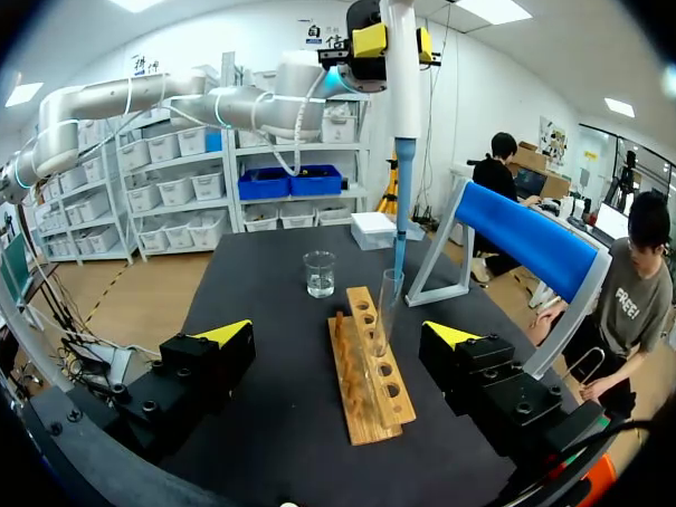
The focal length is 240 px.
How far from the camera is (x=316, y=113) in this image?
38.3 centimetres

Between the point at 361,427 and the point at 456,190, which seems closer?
the point at 361,427

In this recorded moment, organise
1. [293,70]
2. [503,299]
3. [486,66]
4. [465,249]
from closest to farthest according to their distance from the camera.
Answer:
[293,70]
[465,249]
[503,299]
[486,66]

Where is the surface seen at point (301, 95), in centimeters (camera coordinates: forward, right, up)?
(33.3, -6.3, 26.8)

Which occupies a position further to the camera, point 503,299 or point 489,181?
point 503,299

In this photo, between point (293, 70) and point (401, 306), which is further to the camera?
point (401, 306)

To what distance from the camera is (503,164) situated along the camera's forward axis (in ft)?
4.33

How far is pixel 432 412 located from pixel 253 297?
0.42m

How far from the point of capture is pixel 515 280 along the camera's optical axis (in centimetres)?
173.6

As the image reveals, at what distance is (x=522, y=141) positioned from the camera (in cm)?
251.0

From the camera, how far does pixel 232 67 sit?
1.24 meters

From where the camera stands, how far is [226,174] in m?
1.68

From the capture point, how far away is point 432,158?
2471mm

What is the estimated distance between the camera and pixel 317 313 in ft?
1.52

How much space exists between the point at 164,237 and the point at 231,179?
923 mm

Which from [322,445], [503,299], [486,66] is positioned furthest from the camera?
[486,66]

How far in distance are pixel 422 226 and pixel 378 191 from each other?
0.68 m

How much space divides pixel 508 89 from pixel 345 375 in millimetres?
3936

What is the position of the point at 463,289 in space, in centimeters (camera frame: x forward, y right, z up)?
(49.4, 29.3, -8.8)

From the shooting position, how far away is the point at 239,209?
1857mm

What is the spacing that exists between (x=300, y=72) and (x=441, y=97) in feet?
8.78

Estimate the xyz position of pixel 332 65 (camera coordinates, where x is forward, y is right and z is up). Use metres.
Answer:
(0.201, -0.006, 0.209)

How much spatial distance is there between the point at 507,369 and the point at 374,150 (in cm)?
252.5
